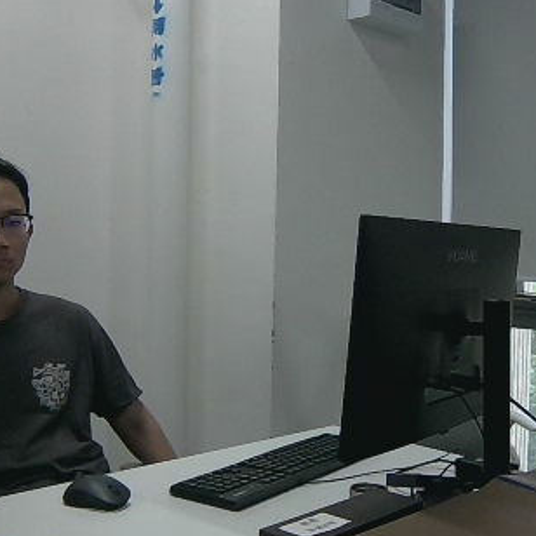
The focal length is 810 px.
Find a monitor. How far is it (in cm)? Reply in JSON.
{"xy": [427, 274], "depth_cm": 113.7}
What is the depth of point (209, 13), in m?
2.518
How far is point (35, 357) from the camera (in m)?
1.644
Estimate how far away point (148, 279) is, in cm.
254.0
